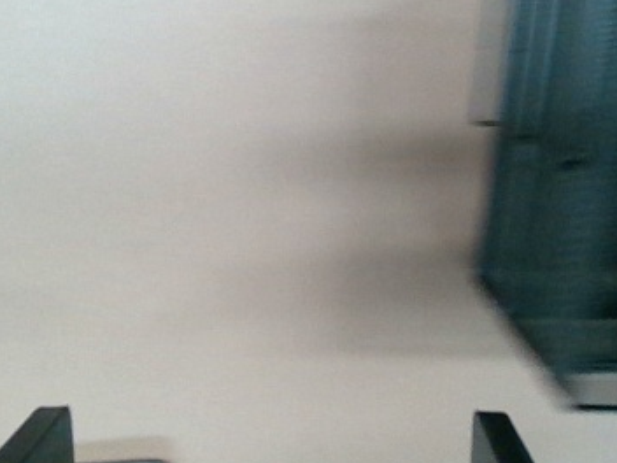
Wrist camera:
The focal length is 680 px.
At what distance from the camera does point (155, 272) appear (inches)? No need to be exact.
17 inches
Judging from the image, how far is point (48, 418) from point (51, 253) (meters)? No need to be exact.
0.30 meters
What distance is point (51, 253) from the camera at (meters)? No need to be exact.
0.43 meters
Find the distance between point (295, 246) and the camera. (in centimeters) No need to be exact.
43 centimeters
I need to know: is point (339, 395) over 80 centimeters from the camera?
nope
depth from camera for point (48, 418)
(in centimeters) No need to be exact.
15 centimeters
